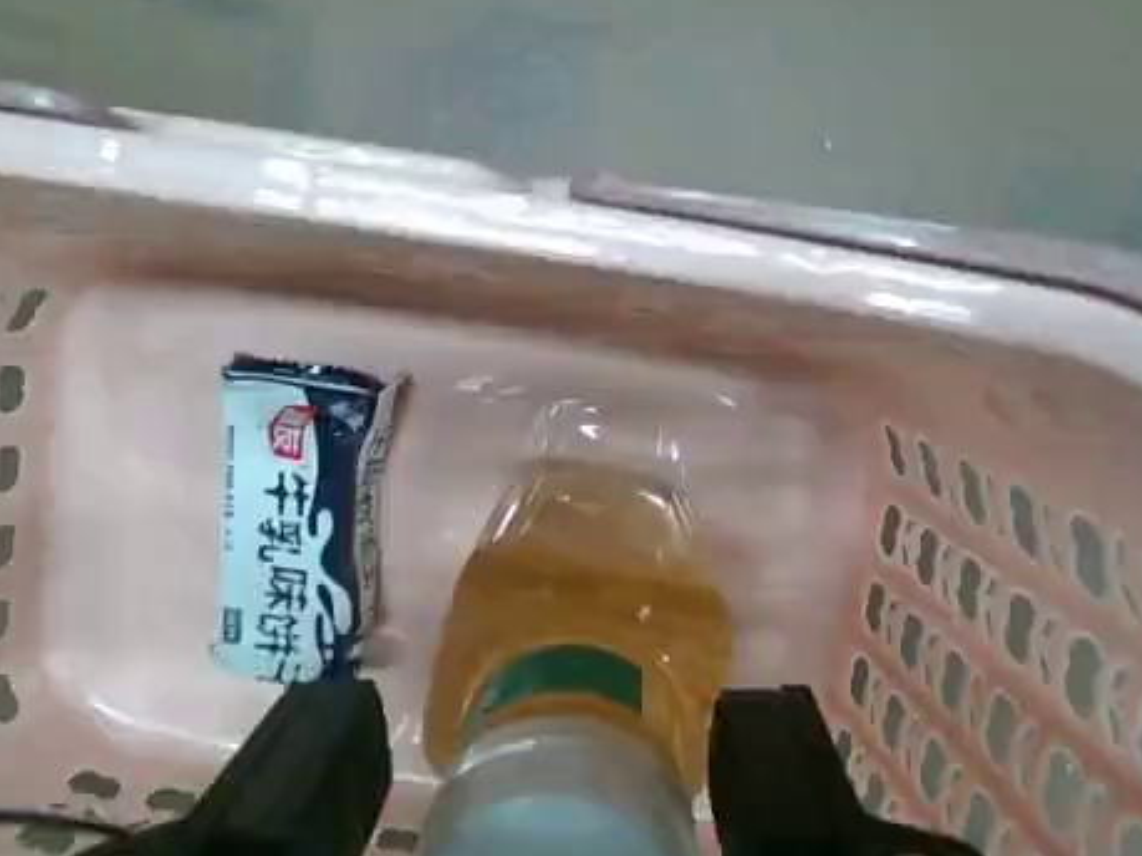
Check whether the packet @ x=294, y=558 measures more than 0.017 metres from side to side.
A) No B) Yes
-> B)
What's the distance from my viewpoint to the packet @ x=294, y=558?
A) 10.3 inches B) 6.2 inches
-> A)
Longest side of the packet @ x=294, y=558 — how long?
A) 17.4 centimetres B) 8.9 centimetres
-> B)
